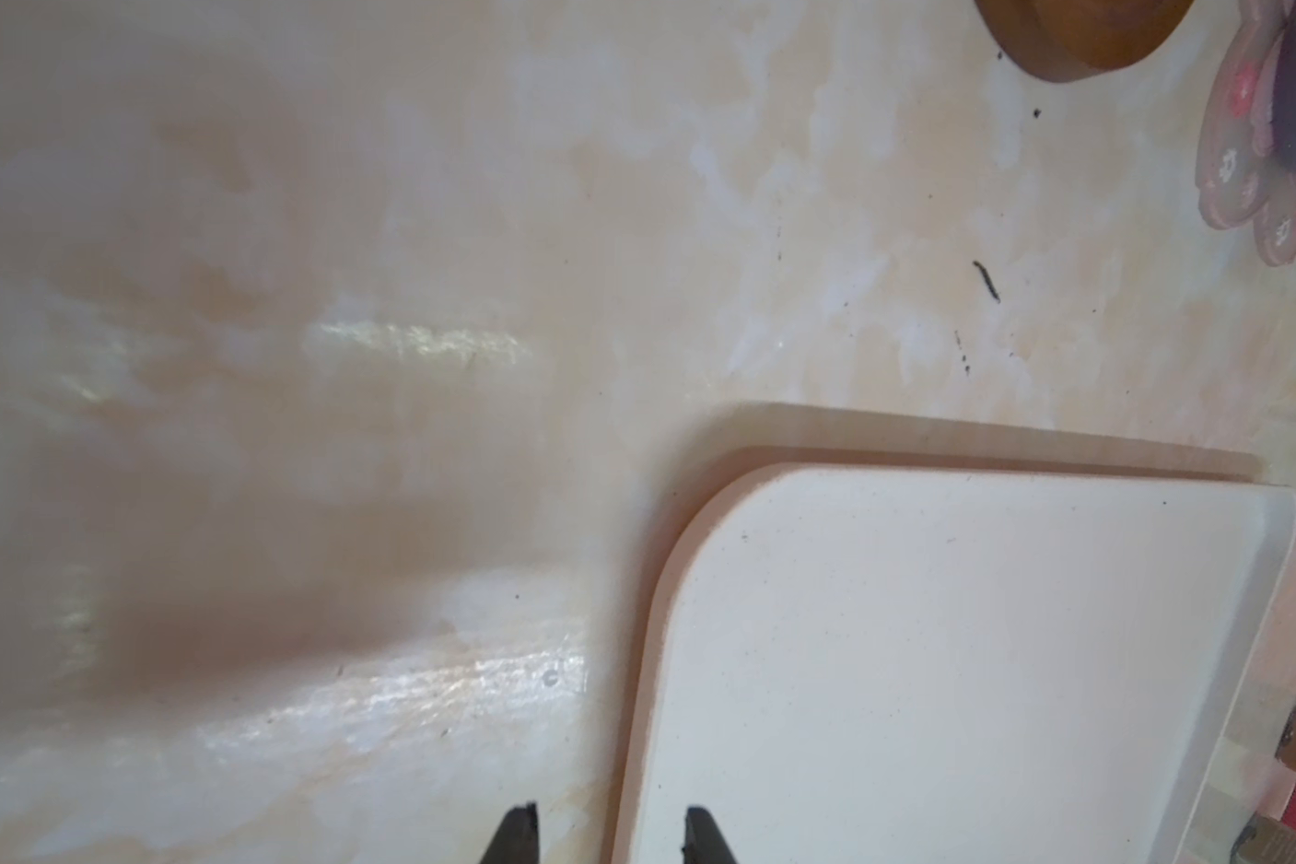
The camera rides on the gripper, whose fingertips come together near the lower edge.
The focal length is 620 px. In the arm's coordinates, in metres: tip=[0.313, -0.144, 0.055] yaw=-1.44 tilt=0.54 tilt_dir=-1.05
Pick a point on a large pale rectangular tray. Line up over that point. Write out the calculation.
Large pale rectangular tray: pixel (981, 756)
Spot straight below the gripper: (516, 691)
Gap right in the image ≈ 0.179 m
Gap up in the image ≈ -0.080 m
Image right, in the arm's axes = (cos(yaw), sin(yaw)) = (cos(-1.44), sin(-1.44)) = (0.130, -0.991)
Image up, in the arm's axes = (-sin(yaw), cos(yaw)) = (0.991, 0.130)
Move = gap right × image right + gap up × image up = 0.179 × (0.130, -0.991) + (-0.080) × (0.991, 0.130) = (-0.056, -0.188) m
New position = tip + move = (0.313, -0.144) + (-0.056, -0.188) = (0.257, -0.332) m
Length of the move = √((-0.056)² + (-0.188)²) = 0.196 m
Lined up to begin with (within 0.02 m)? 0.196 ≥ 0.02, so no
